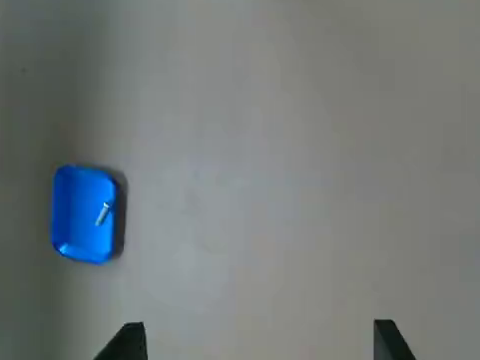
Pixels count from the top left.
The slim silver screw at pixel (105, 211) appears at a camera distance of 0.43 m.
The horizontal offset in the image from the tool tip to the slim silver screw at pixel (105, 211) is 0.19 m left.
